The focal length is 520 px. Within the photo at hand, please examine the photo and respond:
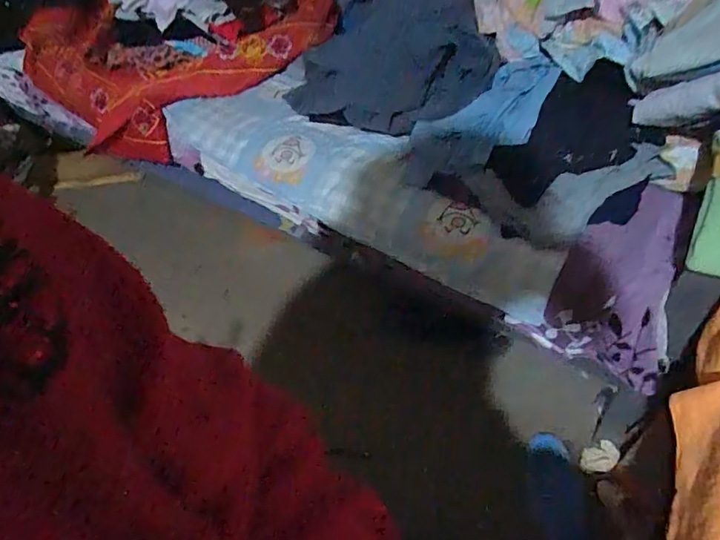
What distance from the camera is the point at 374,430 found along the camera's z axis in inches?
41.98

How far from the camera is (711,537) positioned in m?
0.380

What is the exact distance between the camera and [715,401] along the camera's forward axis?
46.2 centimetres

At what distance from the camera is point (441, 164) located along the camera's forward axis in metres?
0.768

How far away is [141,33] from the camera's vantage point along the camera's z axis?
1.044 metres

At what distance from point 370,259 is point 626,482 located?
1.784ft

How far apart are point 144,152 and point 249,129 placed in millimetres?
297

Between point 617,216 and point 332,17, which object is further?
point 332,17

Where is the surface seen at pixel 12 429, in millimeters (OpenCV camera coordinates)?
(-164, 75, 245)

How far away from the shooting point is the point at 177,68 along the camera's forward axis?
1031 millimetres

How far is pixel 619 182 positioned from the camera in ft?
2.166

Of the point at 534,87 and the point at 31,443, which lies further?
the point at 534,87

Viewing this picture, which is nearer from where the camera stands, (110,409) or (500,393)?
(110,409)

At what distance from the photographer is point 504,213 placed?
2.246 ft

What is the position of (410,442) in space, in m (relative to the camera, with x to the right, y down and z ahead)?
(0.102, 0.350, 1.052)

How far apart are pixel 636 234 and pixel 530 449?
470mm

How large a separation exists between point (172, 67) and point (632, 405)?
1037mm

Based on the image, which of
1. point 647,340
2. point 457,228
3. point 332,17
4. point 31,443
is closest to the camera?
point 31,443

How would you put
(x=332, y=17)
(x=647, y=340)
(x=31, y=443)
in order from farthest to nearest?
(x=332, y=17)
(x=647, y=340)
(x=31, y=443)

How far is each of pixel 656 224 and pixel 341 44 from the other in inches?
22.61

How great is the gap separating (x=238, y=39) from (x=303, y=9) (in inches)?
5.24

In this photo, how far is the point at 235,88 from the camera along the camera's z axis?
1.004 meters

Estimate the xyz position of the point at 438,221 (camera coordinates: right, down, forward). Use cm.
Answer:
(11.4, -7.0, 75.1)
